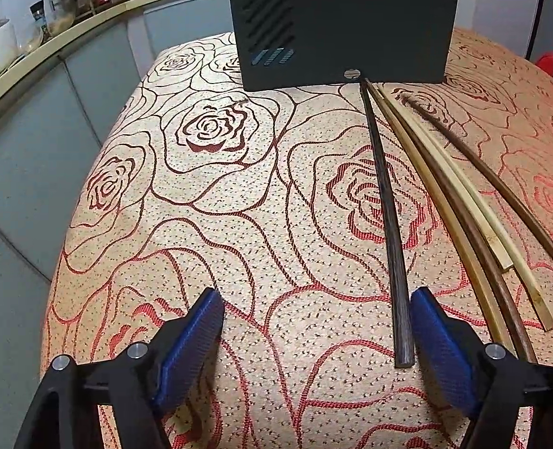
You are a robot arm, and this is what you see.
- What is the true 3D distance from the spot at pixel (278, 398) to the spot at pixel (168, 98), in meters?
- 0.29 m.
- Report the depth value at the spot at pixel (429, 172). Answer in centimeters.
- 16 cm.
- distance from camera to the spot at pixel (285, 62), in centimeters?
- 24 cm.
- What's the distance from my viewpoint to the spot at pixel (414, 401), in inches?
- 4 in.
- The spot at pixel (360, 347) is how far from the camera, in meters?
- 0.11 m.
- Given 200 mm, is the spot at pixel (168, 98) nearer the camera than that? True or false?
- False.
